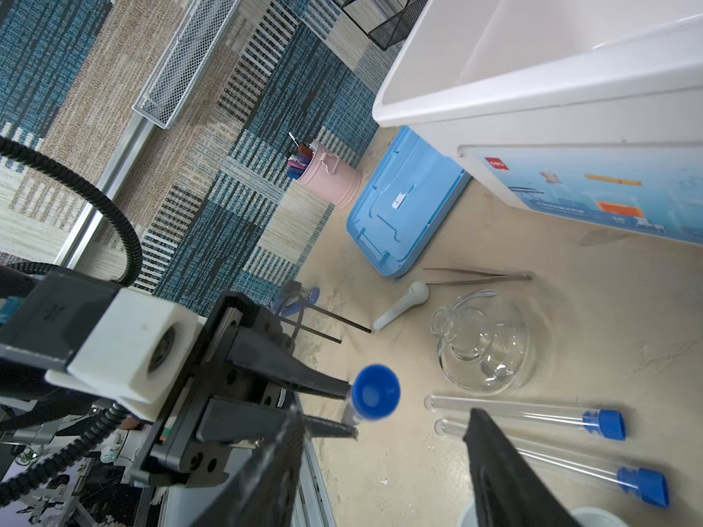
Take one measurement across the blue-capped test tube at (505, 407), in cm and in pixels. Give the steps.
Real size ≈ 15.9 cm
Endpoints: (429, 395), (625, 426)
Size in pixels = √((625 − 429)² + (426 − 395)²) = 198 px
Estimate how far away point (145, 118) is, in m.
0.549
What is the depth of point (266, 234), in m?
0.751
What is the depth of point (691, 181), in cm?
13.3
